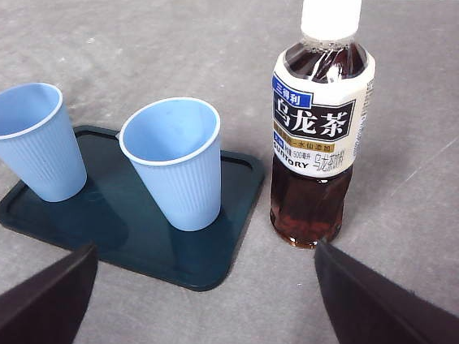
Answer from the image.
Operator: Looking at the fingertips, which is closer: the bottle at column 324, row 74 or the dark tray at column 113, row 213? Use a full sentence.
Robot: In the comparison of the bottle at column 324, row 74 and the dark tray, the gripper's nearest is the bottle.
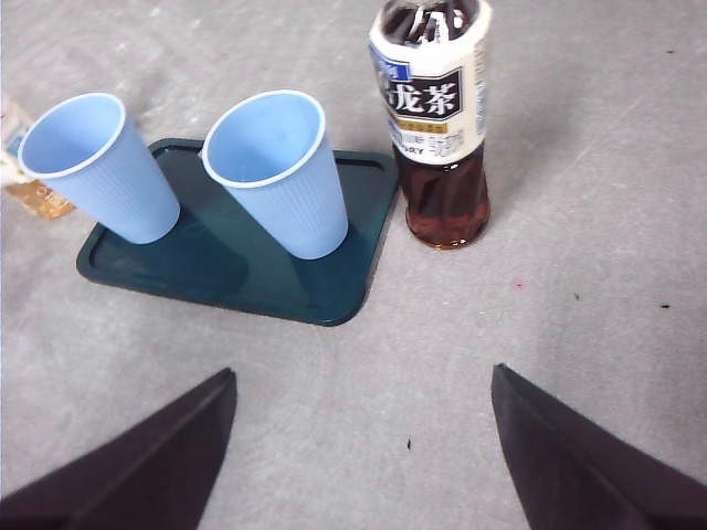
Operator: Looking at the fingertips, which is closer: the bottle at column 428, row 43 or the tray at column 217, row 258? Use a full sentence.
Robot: In the comparison of the bottle at column 428, row 43 and the tray, the gripper's nearest is the bottle.
